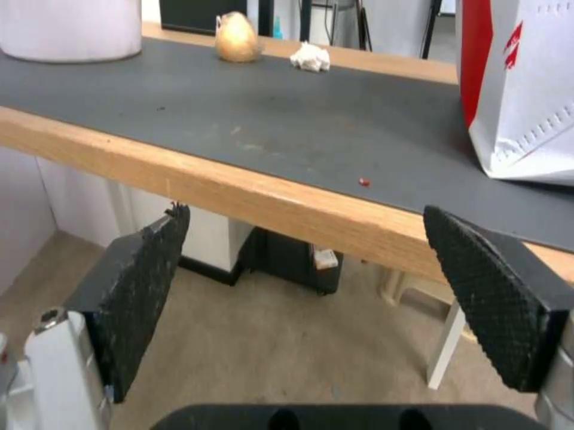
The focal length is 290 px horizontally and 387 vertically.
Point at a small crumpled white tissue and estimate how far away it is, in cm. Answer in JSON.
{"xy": [310, 58], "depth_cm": 50.0}
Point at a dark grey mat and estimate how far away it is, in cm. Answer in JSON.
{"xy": [250, 113], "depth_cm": 33.0}
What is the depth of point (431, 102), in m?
0.410
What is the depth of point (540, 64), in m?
0.207
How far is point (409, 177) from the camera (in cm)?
23.9
